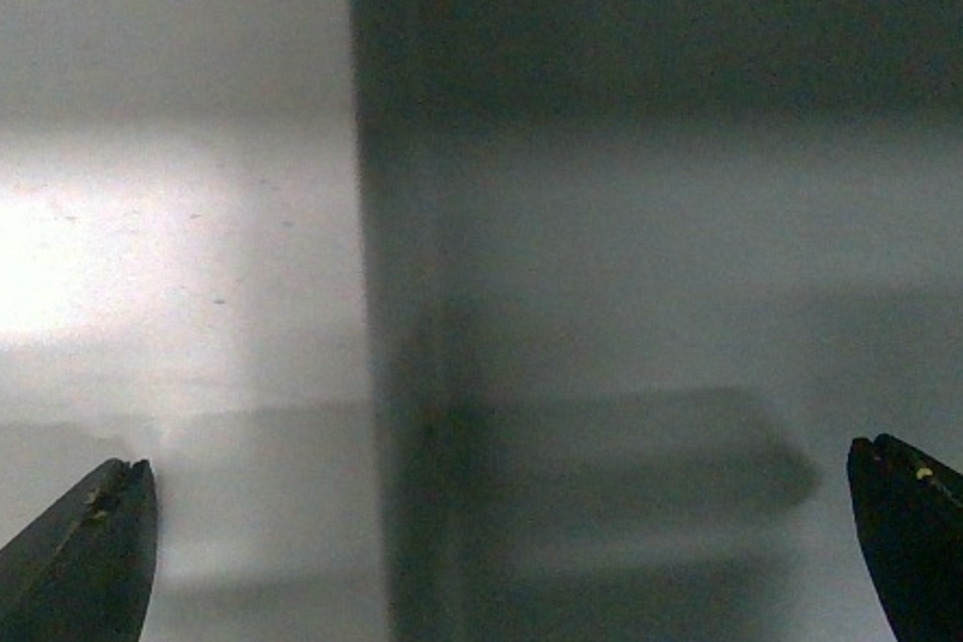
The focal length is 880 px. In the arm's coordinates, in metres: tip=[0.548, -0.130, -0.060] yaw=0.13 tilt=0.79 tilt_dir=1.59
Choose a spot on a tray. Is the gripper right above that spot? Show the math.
Tray: at (727, 244)
Spot straight below the gripper: (487, 478)
Offset right in the image ≈ 0.031 m
Offset up in the image ≈ 0.028 m
Image right, in the arm's axes = (cos(yaw), sin(yaw)) = (cos(0.13), sin(0.13)) = (0.992, 0.130)
Image up, in the arm's axes = (-sin(yaw), cos(yaw)) = (-0.130, 0.992)
Move = offset right · image right + offset up · image up = 0.031 · (0.992, 0.130) + 0.028 · (-0.130, 0.992) = (0.027, 0.032) m
Target = tip + move = (0.548, -0.130) + (0.027, 0.032) = (0.575, -0.098) m
Distance to move = √(0.027² + 0.032²) = 0.042 m
Lined up (within 0.02 m)? 0.042 ≥ 0.02, so no
